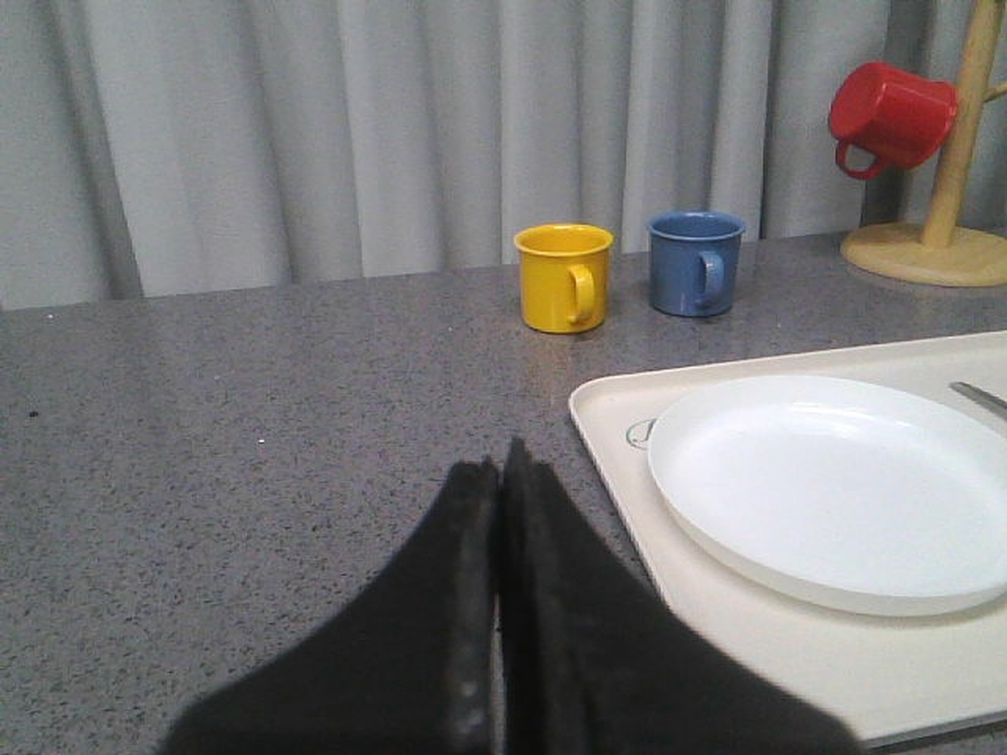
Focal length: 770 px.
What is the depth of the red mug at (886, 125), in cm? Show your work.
True size ≈ 9.3 cm
Endpoints: (830, 108), (941, 143)
Size in the image = √((941 − 830)² + (143 − 108)²) = 116 px
Depth = focal length × true size ÷ size in the image = 770 × 9.3 ÷ 116 = 61.7 cm
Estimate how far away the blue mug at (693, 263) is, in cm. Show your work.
True size ≈ 6.6 cm
Endpoints: (650, 263), (737, 263)
Size in the image = 737 − 650 = 87 px
Depth = focal length × true size ÷ size in the image = 770 × 6.6 ÷ 87 = 58.4 cm
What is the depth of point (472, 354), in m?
0.567
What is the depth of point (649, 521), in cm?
37.8
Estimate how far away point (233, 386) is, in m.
0.534
